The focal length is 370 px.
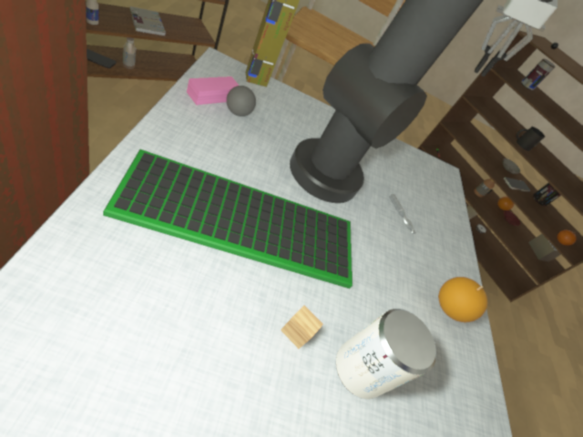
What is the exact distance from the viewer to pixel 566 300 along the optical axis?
1938 mm

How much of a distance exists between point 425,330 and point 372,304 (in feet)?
0.462

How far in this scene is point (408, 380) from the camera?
0.398 metres

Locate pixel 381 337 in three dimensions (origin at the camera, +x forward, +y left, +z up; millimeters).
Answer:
(393, -96, -127)

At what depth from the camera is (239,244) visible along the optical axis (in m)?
0.513

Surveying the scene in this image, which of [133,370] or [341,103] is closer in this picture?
[133,370]

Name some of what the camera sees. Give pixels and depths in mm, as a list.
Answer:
- block (301, 327): 444 mm
- keyboard (232, 218): 537 mm

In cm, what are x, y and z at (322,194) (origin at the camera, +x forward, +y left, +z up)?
(64.2, -5.3, 4.2)

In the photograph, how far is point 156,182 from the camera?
521 mm

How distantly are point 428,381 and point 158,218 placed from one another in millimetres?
433

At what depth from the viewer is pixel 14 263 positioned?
1.318 ft

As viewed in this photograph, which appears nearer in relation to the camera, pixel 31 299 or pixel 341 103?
pixel 31 299

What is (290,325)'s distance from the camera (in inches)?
17.88

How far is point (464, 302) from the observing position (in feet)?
1.823

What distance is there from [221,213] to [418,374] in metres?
0.325

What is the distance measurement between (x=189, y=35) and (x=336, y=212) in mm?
1479

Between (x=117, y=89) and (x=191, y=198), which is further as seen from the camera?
(x=117, y=89)

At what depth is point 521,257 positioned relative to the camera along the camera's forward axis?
67.50 inches
